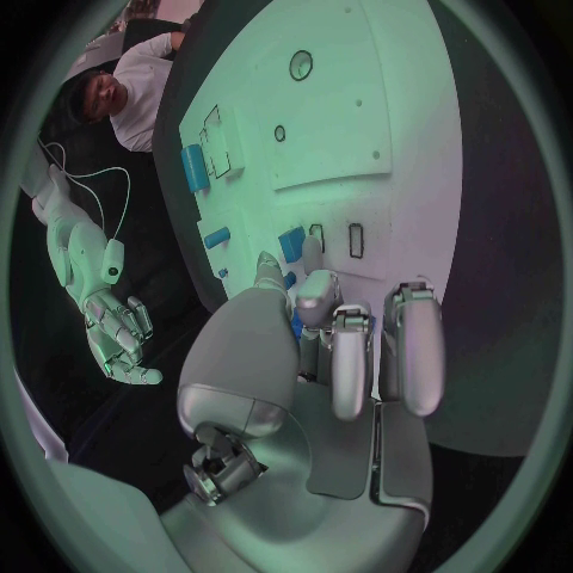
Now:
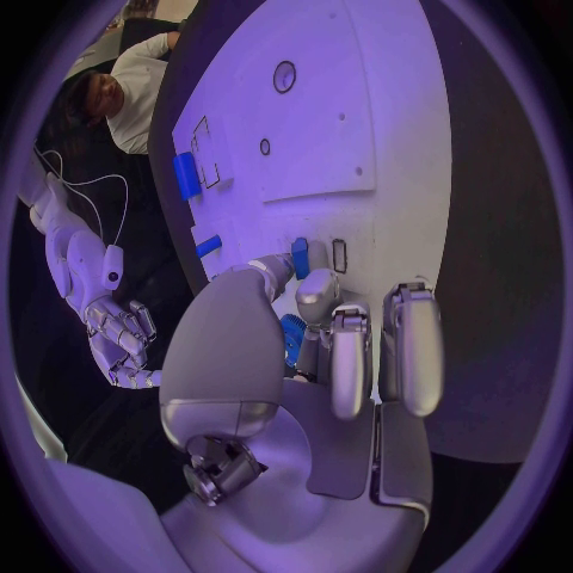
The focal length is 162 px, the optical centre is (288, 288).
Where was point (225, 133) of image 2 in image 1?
[236, 122]
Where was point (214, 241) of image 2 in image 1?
[221, 234]
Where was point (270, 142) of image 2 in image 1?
[285, 129]
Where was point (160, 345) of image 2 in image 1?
[162, 345]
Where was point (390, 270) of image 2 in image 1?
[407, 254]
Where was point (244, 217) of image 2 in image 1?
[254, 207]
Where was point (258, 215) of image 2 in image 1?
[270, 203]
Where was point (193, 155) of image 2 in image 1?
[202, 147]
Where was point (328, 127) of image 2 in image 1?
[345, 113]
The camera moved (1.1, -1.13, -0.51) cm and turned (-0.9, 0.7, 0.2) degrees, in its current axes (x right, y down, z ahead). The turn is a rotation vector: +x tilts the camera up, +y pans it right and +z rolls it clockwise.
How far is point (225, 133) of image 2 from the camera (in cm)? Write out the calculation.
Match in image 1: (236, 122)
Lens distortion: too large to triangulate
Estimated depth ≈ 14.4 cm
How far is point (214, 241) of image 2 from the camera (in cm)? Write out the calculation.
Match in image 1: (221, 234)
Lens distortion: too large to triangulate
Estimated depth ≈ 21.8 cm
